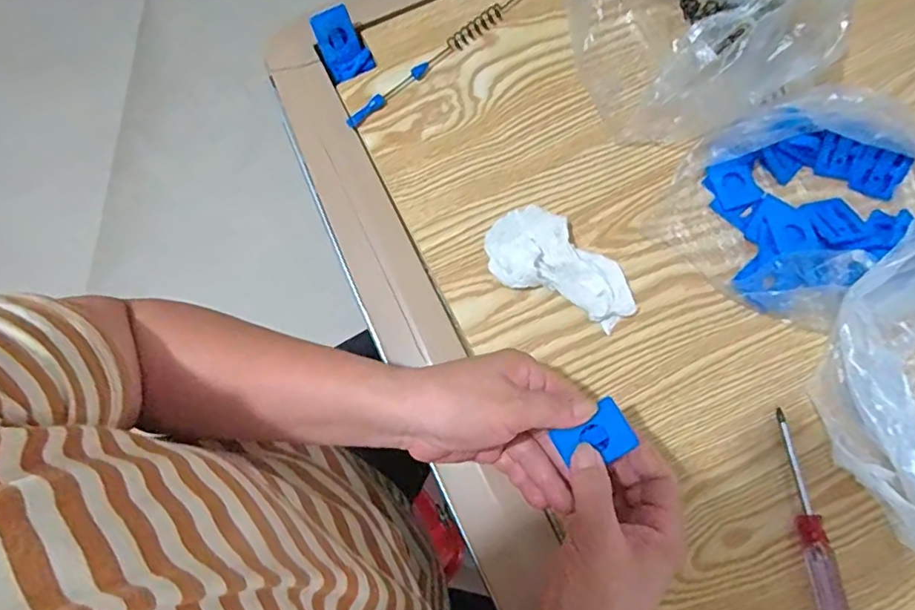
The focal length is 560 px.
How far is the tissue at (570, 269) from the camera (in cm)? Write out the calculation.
Opposite edges: (485, 233), (636, 306)
Real size: about 12.9 cm
Size in pixels = sqrt((636 - 485)^2 + (306 - 233)^2) = 168 px
Distance from the camera = focal length * real size / size in pixels = 560 * 12.9 / 168 = 43.0 cm
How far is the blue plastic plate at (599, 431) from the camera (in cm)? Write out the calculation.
Opposite edges: (561, 460), (626, 418)
Real size: about 4.7 cm
Size in pixels = sqrt((626 - 561)^2 + (460 - 418)^2) = 77 px
Distance from the camera = focal length * real size / size in pixels = 560 * 4.7 / 77 = 34.2 cm
